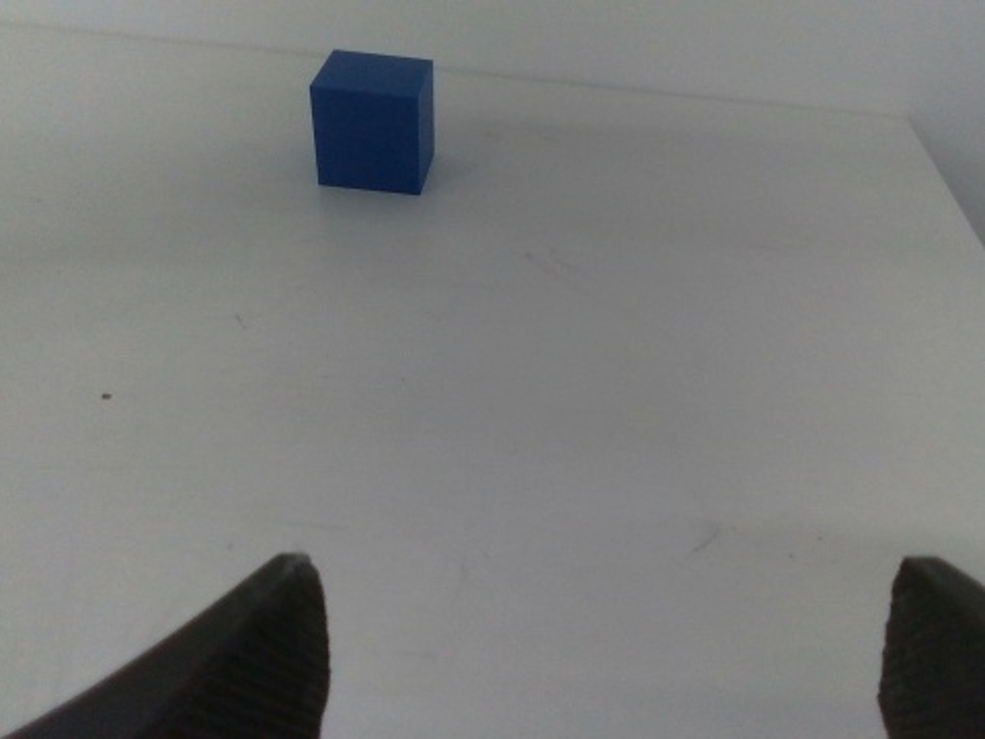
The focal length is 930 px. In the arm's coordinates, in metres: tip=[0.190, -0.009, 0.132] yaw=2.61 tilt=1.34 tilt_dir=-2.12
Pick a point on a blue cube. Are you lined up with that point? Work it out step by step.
Blue cube: pixel (372, 89)
Where the gripper would land, going straight down: below the picture
Gap right in the picture ≈ -0.094 m
Gap up in the picture ≈ 0.360 m
Picture right, in the arm's axes = (cos(yaw), sin(yaw)) = (cos(2.61), sin(2.61)) = (-0.862, 0.507)
Picture up, in the arm's axes = (-sin(yaw), cos(yaw)) = (-0.507, -0.862)
Move = gap right * picture right + gap up * picture up = -0.094 * (-0.862, 0.507) + 0.360 * (-0.507, -0.862) = (-0.101, -0.358) m
Goal = tip + move = (0.190, -0.009) + (-0.101, -0.358) = (0.089, -0.367) m
Length of the move = sqrt((-0.101)^2 + (-0.358)^2) = 0.372 m
Lined up (within 0.02 m)? 0.372 >= 0.02, so no
